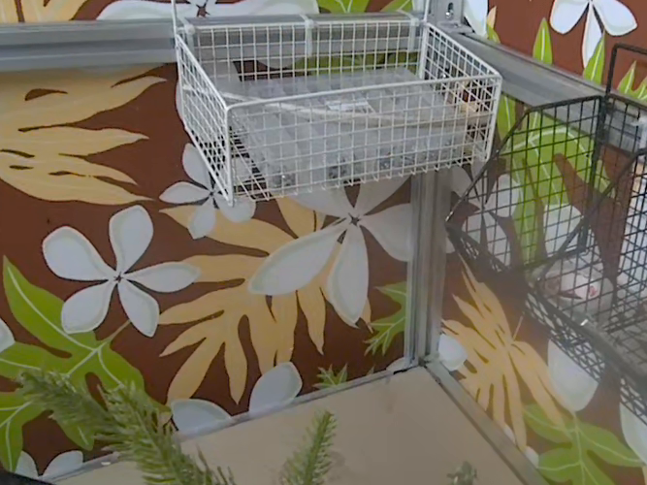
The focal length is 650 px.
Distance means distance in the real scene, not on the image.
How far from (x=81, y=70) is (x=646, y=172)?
495 mm

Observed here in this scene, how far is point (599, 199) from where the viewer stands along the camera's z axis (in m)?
0.555

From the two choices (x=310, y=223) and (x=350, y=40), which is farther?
(x=310, y=223)

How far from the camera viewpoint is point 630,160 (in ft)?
1.572

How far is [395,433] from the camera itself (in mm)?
758

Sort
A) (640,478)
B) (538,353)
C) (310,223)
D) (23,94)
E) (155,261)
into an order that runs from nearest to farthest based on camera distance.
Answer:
(640,478)
(23,94)
(538,353)
(155,261)
(310,223)

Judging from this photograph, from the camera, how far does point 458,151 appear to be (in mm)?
631

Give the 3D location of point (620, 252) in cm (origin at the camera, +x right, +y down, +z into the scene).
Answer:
(26.3, 0.8, 54.3)

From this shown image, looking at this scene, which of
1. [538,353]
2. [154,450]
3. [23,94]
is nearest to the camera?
[154,450]

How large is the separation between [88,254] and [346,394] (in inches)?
13.03

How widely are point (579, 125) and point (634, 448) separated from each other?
0.937 ft

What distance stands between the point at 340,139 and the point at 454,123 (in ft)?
0.363

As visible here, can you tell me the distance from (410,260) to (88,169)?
1.311ft

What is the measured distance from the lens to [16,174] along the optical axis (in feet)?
2.148

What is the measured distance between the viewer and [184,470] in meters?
0.218

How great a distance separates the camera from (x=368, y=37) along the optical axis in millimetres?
709

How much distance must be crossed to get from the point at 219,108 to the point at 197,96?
0.073m

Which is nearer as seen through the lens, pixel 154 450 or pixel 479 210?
pixel 154 450

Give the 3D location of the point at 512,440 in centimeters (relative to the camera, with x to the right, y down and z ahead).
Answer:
(23.6, 22.9, 76.1)

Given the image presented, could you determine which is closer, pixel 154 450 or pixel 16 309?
pixel 154 450

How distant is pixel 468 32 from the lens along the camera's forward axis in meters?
0.696

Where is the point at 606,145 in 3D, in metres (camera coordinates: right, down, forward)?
(0.236, -0.074, 0.521)

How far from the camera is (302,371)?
878mm
